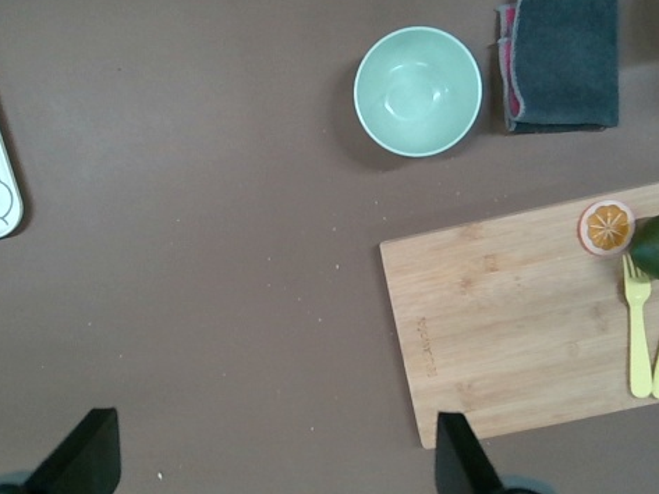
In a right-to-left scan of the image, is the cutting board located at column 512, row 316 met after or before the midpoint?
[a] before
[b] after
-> a
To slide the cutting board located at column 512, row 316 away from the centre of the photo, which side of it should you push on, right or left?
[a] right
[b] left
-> b
